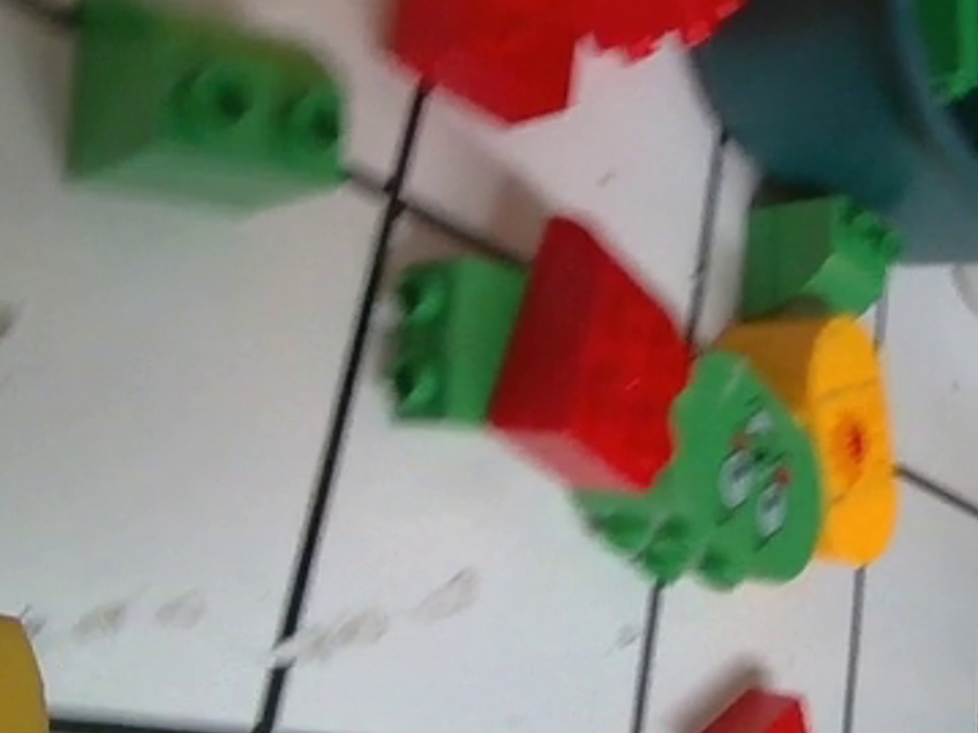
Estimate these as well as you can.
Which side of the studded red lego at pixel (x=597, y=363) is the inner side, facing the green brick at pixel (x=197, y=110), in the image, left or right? Left
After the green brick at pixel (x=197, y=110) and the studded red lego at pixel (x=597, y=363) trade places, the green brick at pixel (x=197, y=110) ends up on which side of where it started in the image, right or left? Right
